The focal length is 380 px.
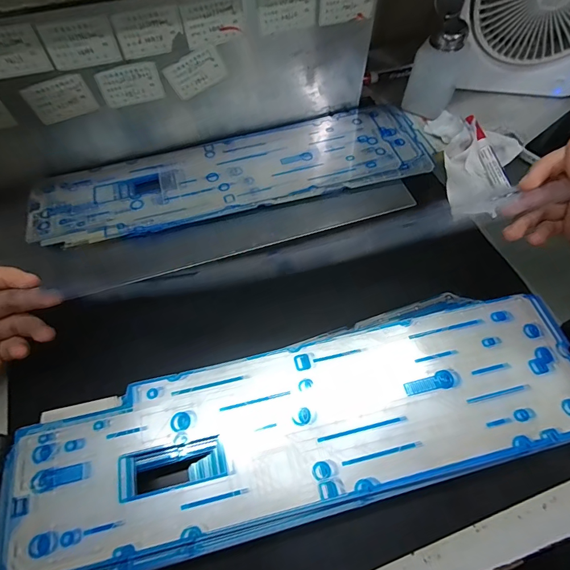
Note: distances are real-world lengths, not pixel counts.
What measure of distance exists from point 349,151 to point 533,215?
0.709ft

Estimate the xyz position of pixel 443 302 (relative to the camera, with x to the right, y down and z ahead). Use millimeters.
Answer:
(151, 17, 358)

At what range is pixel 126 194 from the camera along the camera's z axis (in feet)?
1.38

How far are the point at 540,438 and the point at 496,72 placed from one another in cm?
47.5

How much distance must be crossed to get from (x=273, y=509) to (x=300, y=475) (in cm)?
2.8

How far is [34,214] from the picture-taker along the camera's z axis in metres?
0.41

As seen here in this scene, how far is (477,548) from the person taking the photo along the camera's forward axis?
262mm

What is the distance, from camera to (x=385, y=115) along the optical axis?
484 mm

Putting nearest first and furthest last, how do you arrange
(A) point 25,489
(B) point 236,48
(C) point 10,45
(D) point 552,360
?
(A) point 25,489, (D) point 552,360, (C) point 10,45, (B) point 236,48

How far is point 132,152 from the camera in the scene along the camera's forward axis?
461 millimetres

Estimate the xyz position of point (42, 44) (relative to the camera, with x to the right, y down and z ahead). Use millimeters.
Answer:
(-217, -215, 335)

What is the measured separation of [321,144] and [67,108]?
0.28m

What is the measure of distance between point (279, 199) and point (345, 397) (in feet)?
0.74

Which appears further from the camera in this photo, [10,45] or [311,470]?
[10,45]

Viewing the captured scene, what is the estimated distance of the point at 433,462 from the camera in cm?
26.0

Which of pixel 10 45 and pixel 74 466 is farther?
pixel 10 45

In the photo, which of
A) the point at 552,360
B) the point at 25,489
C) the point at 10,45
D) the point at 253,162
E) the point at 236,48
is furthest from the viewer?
the point at 253,162

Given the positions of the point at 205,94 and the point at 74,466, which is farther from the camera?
the point at 205,94

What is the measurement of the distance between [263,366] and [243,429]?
4.8 cm

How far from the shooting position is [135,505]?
25.1cm

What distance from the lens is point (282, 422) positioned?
0.28 metres

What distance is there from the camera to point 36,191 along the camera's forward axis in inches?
16.98

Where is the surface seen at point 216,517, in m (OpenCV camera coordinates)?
(-0.045, 0.153, 0.246)
